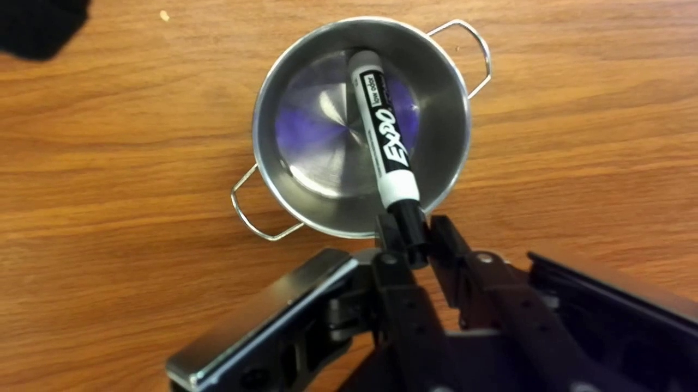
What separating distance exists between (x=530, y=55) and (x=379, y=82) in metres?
0.115

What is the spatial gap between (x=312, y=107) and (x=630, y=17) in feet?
0.659

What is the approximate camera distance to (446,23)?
0.760 feet

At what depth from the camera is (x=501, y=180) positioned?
25.8 centimetres

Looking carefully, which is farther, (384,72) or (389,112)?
(384,72)

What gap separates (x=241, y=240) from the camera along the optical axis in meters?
0.247

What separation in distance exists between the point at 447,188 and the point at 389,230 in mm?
43

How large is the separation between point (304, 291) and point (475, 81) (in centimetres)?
18.8

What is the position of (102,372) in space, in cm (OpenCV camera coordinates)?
(-15.8, 11.2, 25.6)

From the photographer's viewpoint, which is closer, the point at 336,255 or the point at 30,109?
the point at 336,255

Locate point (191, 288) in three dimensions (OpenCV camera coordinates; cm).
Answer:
(-9.9, 5.7, 25.1)

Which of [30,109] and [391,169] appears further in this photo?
[30,109]

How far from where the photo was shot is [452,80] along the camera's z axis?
173 millimetres

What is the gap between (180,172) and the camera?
23.4 cm

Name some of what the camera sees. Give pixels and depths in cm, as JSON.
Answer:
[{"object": "brown wooden table", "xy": [137, 163], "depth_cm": 23.1}, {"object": "silver bowl", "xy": [305, 212], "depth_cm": 18.3}, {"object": "white marker", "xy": [384, 126], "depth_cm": 17.9}]

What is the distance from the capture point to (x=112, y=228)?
0.779 feet

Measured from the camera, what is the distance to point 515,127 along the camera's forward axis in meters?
0.252

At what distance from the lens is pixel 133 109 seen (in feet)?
0.737
